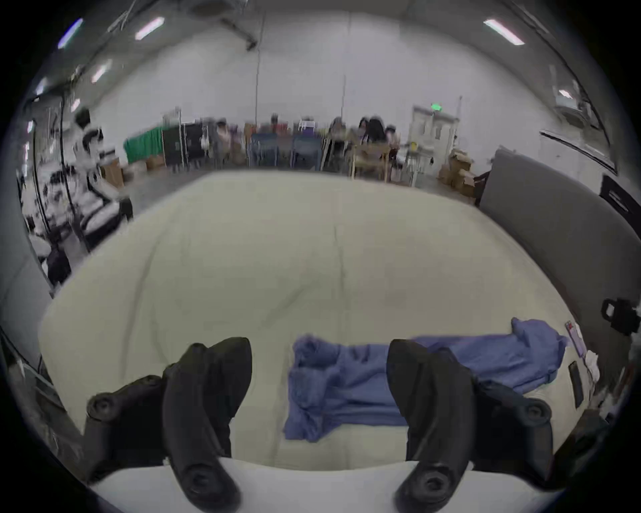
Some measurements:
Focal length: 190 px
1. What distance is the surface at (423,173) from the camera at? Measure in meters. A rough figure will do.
Roughly 5.3 meters
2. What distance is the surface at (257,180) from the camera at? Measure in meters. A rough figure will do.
Roughly 0.9 meters
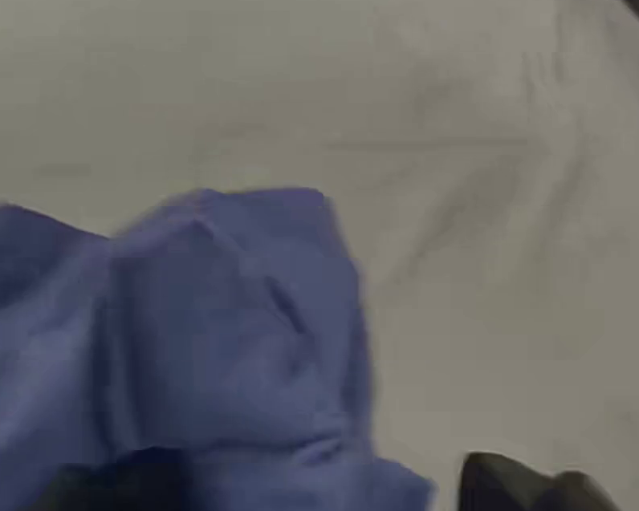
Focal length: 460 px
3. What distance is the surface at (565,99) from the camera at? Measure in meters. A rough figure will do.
Roughly 0.3 meters
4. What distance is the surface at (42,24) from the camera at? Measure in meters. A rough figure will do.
Roughly 0.2 meters
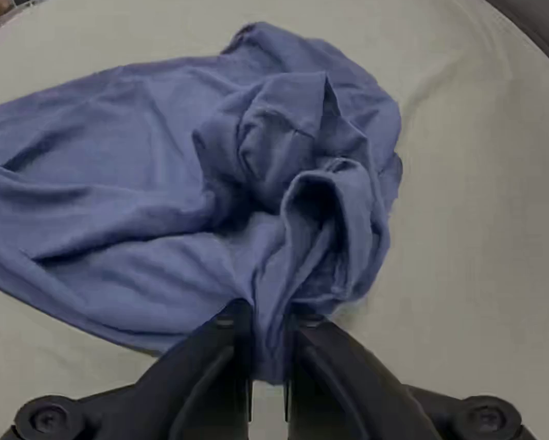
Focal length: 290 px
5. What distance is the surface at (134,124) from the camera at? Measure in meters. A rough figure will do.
Roughly 0.3 meters
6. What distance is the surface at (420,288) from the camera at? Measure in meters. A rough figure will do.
Roughly 0.2 meters
